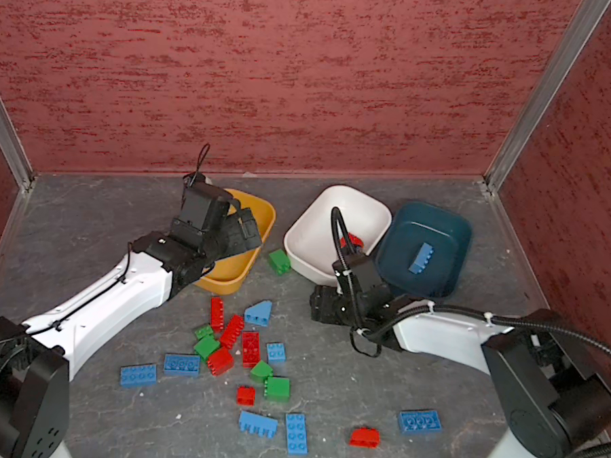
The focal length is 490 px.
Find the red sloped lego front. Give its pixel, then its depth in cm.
(368, 437), 83.7 cm
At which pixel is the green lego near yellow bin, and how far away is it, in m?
(279, 260), 1.051 m
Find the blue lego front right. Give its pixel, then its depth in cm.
(411, 422), 84.4 cm
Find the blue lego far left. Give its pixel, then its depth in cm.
(131, 375), 90.1 cm
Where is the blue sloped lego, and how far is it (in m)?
(260, 314), 0.970 m
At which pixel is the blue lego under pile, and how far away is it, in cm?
(176, 364), 91.2 cm
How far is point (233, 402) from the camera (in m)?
0.88
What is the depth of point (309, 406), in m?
0.88
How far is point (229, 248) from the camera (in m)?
0.80
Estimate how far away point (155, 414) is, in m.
0.87
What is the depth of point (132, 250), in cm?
62.5
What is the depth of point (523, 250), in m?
1.16
